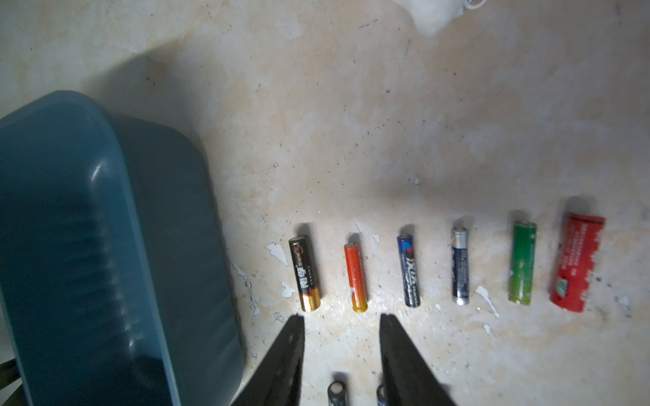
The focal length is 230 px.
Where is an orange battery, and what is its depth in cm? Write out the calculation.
Location: (353, 257)
Endpoints: (351, 243), (361, 312)
Size in the image = √((361 − 351)² + (312 − 243)²) = 70 px
Actual size ≈ 4.5 cm
Depth = focal length × actual size / size in the image = 230 × 4.5 / 70 = 14.8 cm
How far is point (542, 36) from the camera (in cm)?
12.0
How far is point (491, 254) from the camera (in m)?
0.137
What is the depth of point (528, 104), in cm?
12.5
